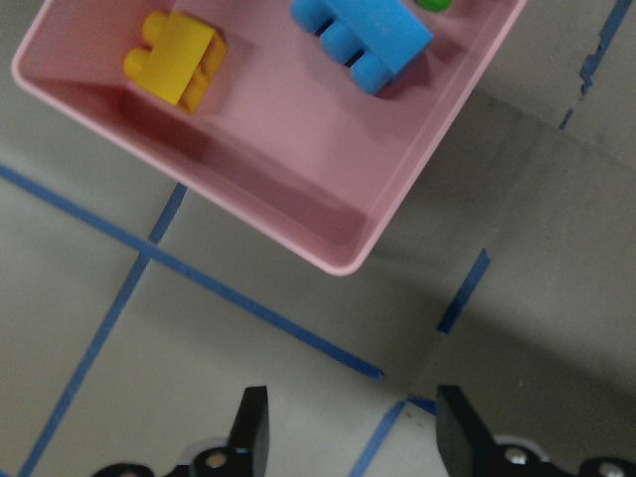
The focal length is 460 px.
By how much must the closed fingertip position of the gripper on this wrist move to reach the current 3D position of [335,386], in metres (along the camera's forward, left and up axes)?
(0.243, 0.000, -0.072)

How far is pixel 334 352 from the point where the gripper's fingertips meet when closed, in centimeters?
24.4

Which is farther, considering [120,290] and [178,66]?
[120,290]

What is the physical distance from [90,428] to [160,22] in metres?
0.358

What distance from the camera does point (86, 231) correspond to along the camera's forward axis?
1.344 feet

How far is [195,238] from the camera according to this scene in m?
0.404

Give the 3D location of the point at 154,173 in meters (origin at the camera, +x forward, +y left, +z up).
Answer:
(0.410, 0.150, 0.057)

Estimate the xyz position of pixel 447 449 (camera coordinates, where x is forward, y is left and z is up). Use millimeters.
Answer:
(143, -39, -66)

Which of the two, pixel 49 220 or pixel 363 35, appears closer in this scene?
pixel 363 35

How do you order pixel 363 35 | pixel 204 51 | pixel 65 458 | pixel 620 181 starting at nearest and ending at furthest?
pixel 363 35 → pixel 204 51 → pixel 620 181 → pixel 65 458

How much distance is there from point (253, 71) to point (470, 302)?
0.266 m

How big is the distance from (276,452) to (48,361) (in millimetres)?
225

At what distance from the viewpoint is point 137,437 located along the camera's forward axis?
0.416 m

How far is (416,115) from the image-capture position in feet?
1.224

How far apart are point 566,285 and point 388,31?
0.840 ft

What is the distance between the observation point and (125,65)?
367mm

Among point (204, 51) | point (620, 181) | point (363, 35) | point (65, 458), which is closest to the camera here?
point (363, 35)

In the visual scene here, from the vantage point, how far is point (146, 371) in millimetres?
414

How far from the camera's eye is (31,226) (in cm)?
41.0

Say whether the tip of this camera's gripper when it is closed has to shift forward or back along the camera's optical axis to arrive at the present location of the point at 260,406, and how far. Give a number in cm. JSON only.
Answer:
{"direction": "back", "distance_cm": 2.2}

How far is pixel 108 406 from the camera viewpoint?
16.44 inches

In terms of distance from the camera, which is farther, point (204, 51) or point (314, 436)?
point (314, 436)

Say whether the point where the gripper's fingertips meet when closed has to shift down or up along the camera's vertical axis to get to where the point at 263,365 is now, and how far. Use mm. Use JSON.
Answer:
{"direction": "down", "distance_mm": 54}

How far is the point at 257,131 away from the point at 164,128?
0.078m

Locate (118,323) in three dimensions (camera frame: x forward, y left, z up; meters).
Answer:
(0.413, 0.183, -0.077)

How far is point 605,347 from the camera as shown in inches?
15.38
